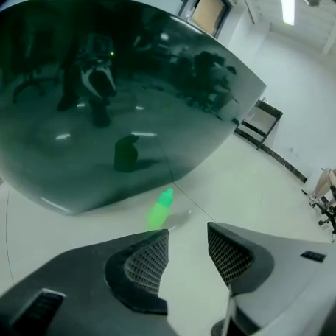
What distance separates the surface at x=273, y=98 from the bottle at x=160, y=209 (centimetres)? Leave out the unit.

277.8

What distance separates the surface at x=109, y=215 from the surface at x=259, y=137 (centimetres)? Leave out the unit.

276.9

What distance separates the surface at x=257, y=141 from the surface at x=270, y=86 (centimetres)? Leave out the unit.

121.5

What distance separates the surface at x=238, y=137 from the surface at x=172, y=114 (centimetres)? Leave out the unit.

229.6

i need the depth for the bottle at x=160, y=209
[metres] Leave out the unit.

0.234

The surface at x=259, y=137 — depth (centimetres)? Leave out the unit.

188.5

